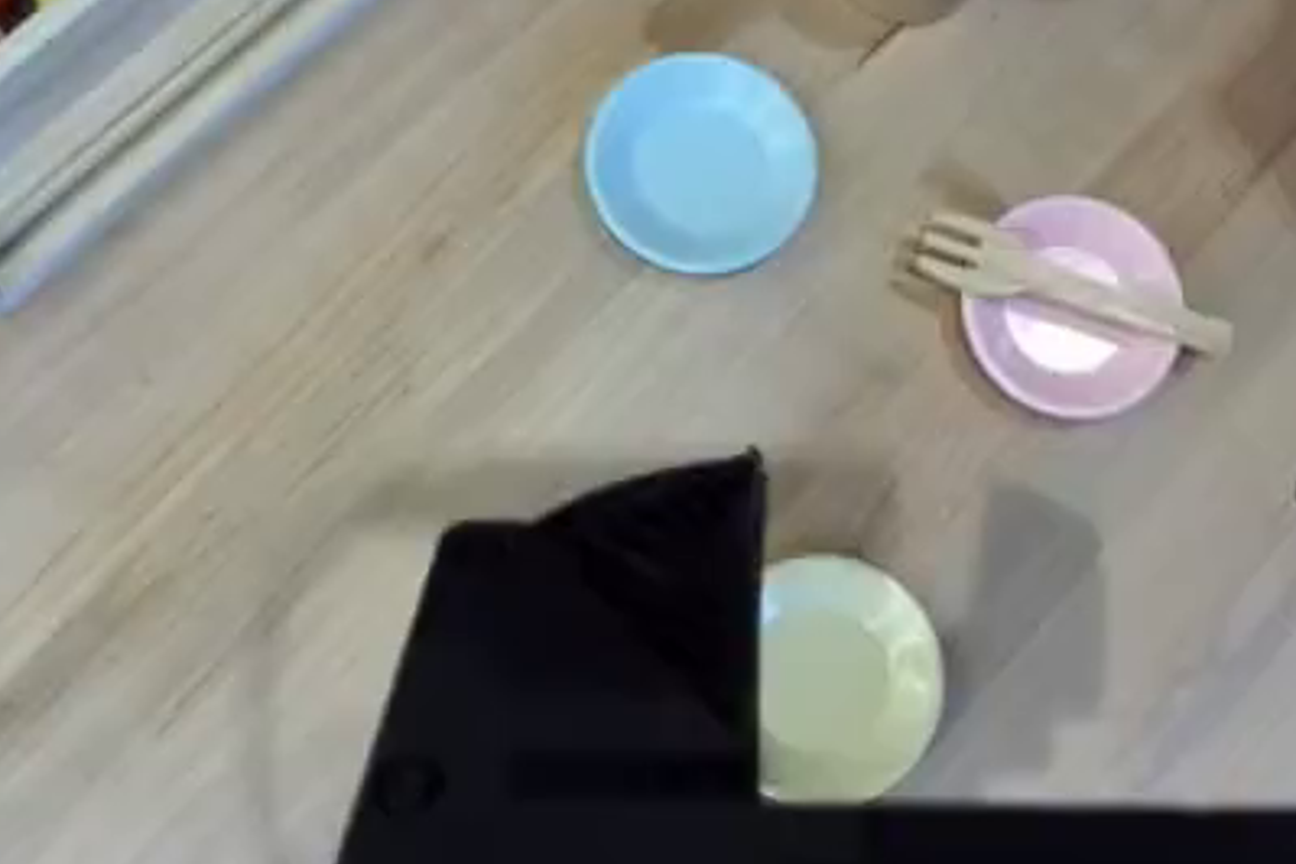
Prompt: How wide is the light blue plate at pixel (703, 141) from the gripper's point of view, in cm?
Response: The true width of the light blue plate at pixel (703, 141) is 7.9 centimeters.

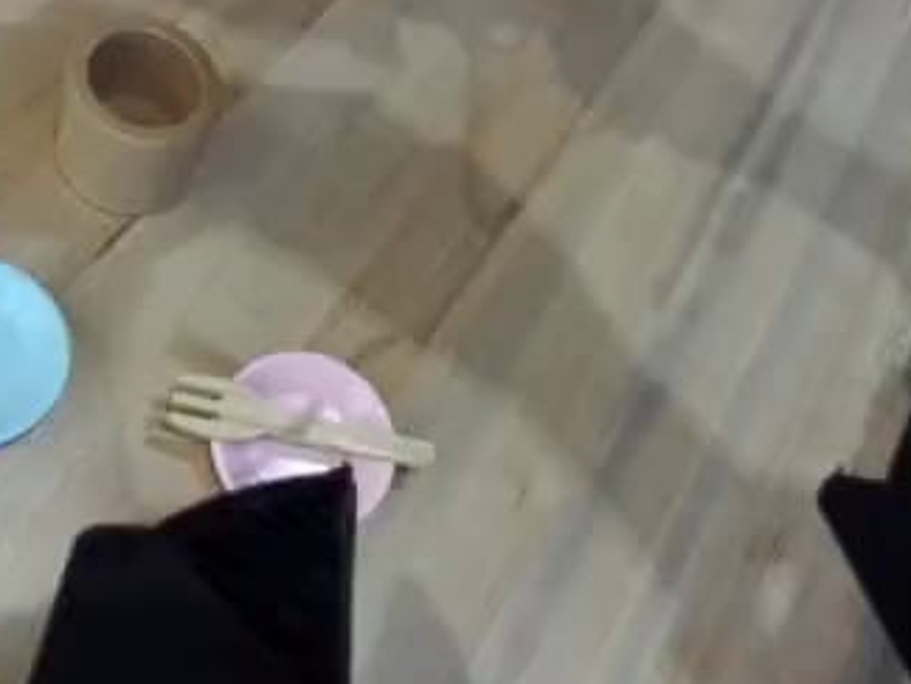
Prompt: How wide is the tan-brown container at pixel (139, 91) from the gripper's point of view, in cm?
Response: The true width of the tan-brown container at pixel (139, 91) is 5.5 centimeters.

